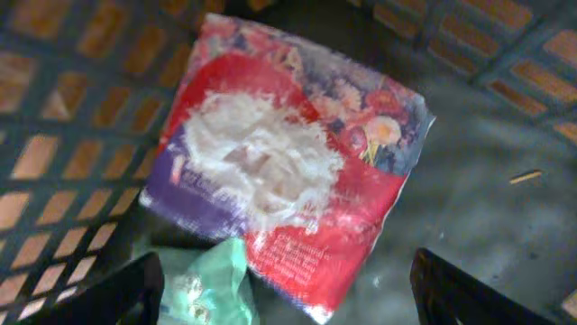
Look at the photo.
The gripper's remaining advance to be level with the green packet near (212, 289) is 39 mm.
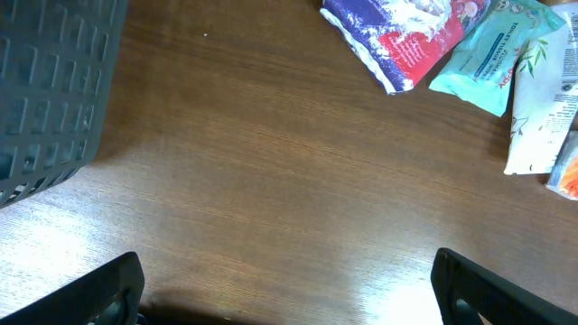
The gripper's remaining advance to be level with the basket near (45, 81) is 163 mm.
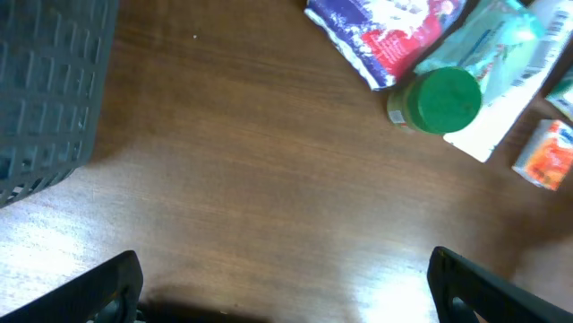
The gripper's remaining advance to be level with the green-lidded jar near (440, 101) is 212 mm.
